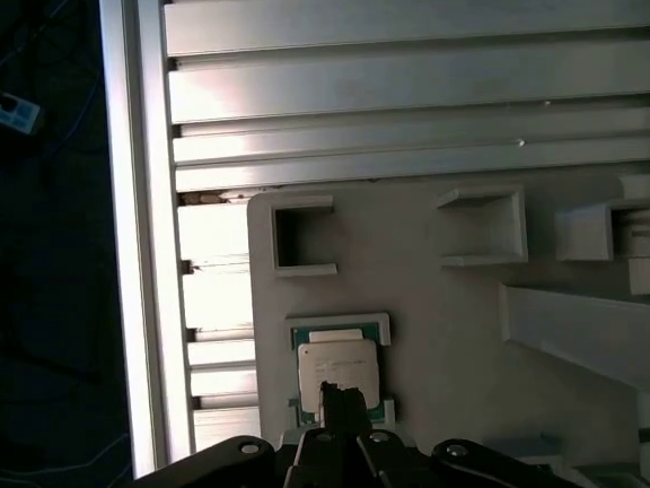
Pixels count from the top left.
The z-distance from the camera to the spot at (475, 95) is 10.4 in.
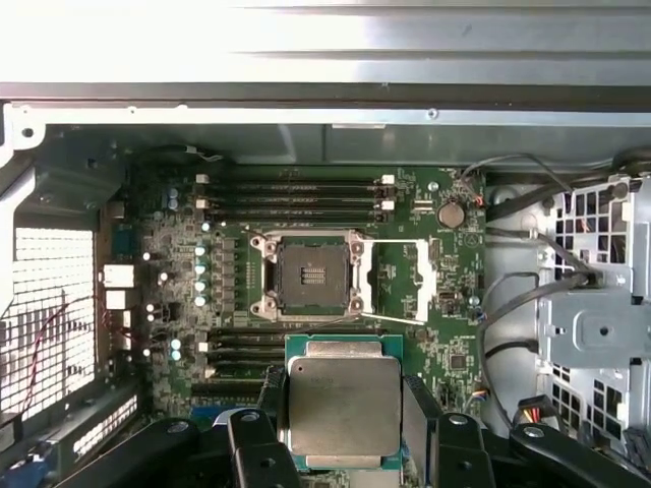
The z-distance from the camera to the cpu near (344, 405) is 6.0 in.
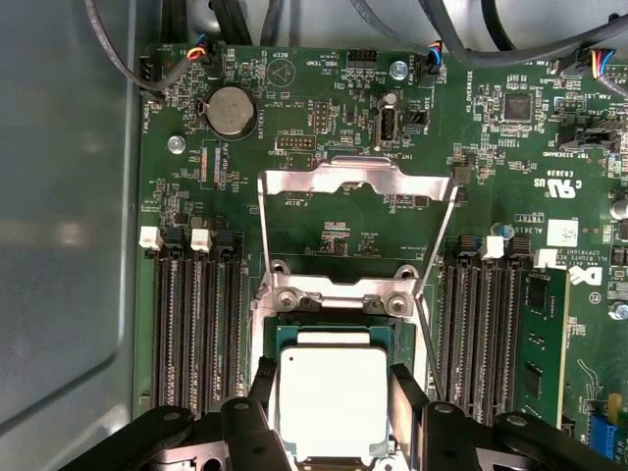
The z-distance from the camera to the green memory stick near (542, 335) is 5.9 in.
